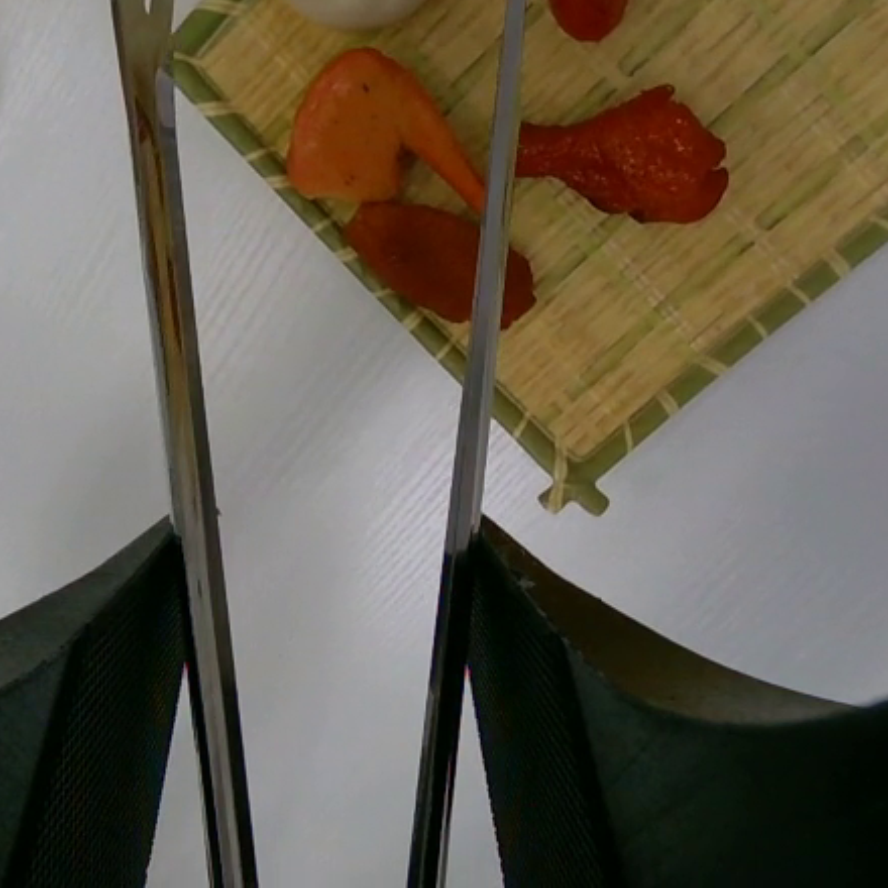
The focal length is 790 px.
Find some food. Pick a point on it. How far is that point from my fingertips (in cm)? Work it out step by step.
Where the fingertips would meet: pixel (323, 518), depth ≈ 14.9 cm
Food: pixel (646, 162), depth ≈ 23.8 cm
Ahead = object depth - fingertip depth = 23.8 - 14.9 = 8.9 cm
Right of the fingertips ≈ 9.6 cm
Down from the fingertips ≈ -9.5 cm
Distance = √(ahead² + right² + down²) = √(8.9² + 9.6² + (-9.5)²) = 16.2 cm
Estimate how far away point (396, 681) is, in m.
0.335
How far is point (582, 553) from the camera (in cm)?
30.6
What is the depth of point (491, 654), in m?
0.110
